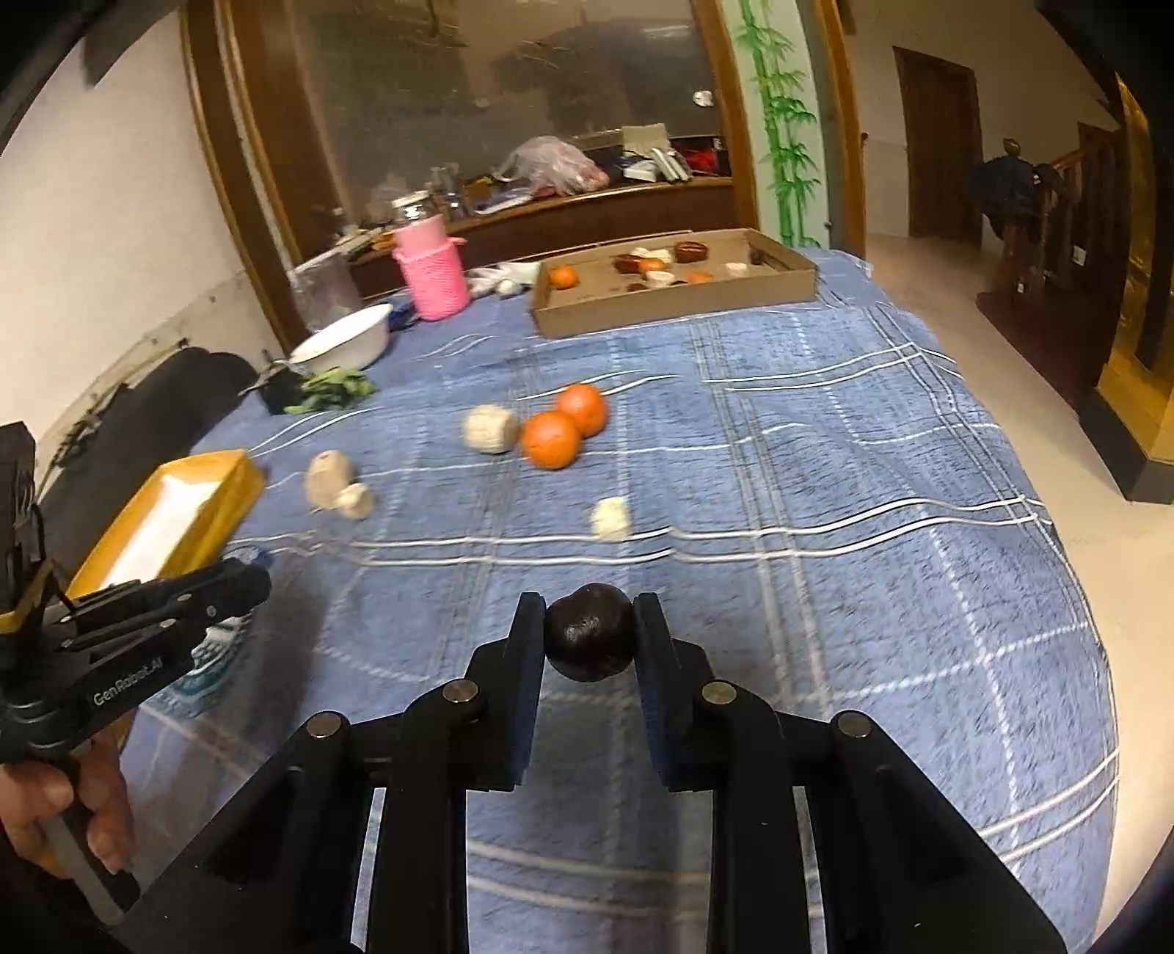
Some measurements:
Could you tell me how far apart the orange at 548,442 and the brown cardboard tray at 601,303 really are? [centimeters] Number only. 20.7
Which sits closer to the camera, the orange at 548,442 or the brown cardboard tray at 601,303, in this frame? orange
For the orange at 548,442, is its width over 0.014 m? Yes
